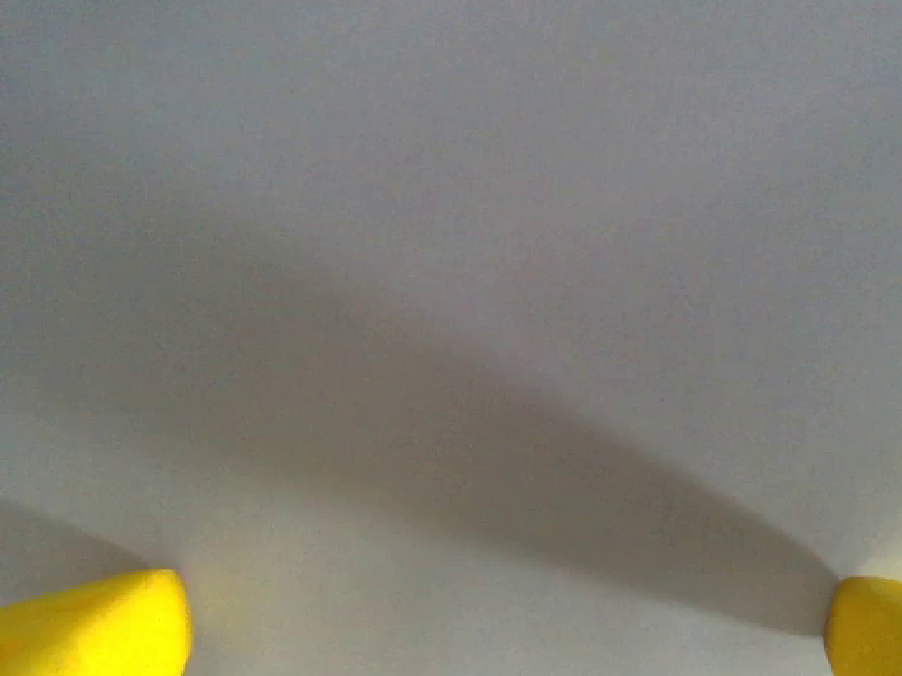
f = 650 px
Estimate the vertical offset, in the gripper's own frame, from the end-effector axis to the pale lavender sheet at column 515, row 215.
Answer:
up: 2.2 inches
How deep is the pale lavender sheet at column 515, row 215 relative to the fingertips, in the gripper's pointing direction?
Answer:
0.2 inches
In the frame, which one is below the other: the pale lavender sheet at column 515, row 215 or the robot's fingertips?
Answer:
the robot's fingertips
